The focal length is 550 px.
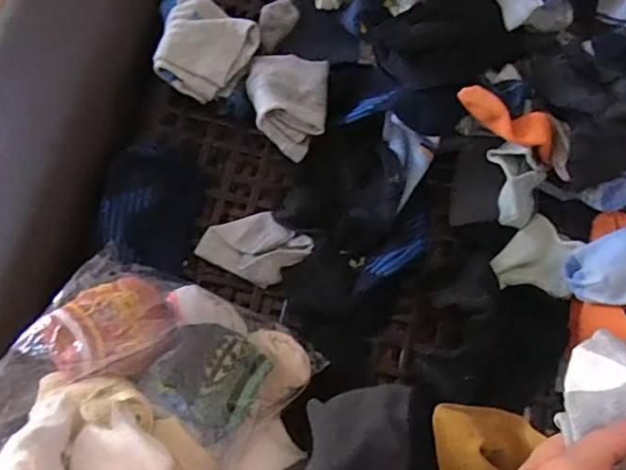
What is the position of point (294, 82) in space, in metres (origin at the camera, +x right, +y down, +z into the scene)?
(-0.018, -0.150, 0.546)

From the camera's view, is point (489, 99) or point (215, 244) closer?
point (489, 99)

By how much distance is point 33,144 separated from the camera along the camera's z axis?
1.815 ft

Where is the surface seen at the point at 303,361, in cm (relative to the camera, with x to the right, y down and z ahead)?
(-0.8, 10.8, 47.2)

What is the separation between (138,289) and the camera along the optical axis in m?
0.475

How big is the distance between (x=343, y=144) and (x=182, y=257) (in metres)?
0.194

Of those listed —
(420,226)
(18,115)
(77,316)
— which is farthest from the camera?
(18,115)

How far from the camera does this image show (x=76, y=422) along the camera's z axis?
0.406m

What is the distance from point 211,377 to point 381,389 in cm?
14.2

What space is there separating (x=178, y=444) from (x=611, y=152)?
0.408m

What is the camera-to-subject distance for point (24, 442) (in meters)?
0.366

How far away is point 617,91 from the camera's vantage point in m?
0.423

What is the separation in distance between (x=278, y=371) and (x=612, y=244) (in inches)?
12.06

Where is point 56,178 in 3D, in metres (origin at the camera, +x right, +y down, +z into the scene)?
(-0.248, -0.055, 0.557)

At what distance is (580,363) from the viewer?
31.8 cm

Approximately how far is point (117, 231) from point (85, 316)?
0.099 m

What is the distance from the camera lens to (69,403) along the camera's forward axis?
1.352 feet

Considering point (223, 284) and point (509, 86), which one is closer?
point (509, 86)

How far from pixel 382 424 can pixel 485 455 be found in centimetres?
8.6

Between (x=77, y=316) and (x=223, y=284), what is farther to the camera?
(x=223, y=284)

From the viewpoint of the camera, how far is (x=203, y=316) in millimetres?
463

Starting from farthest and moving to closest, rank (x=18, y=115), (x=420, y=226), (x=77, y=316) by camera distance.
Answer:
(x=18, y=115) > (x=420, y=226) > (x=77, y=316)

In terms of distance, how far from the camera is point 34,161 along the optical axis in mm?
551
